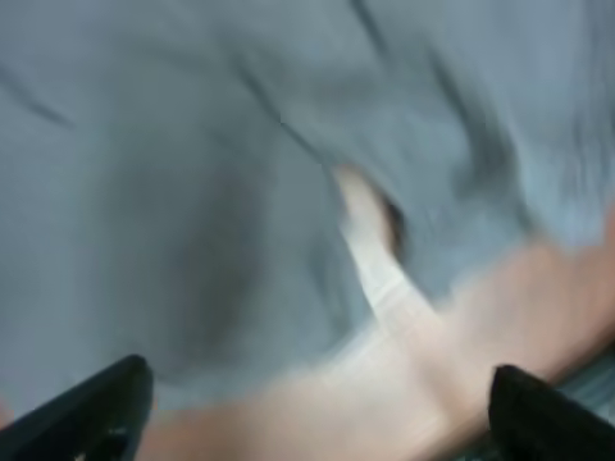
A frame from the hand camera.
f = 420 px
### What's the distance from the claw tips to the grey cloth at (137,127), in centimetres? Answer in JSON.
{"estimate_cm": 21}

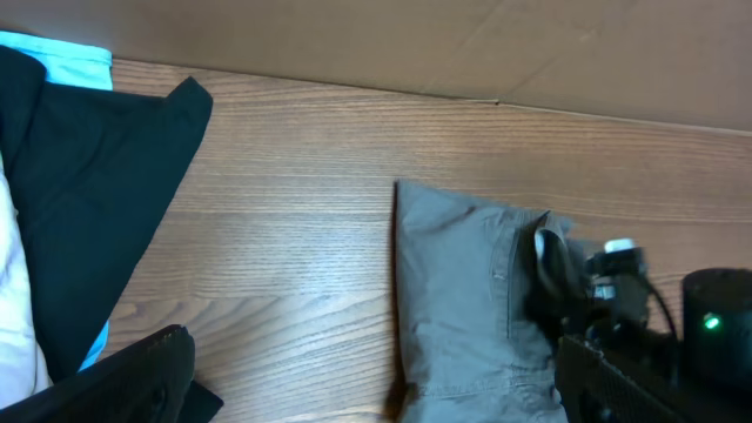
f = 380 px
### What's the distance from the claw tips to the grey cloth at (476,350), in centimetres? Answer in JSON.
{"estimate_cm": 33}

